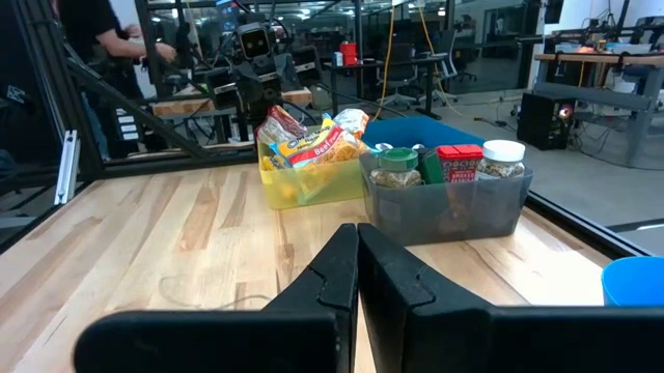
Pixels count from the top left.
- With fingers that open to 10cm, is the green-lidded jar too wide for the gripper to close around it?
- No.
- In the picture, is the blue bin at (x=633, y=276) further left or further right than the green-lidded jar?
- Right.
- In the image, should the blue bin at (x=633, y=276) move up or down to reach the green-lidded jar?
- Up.
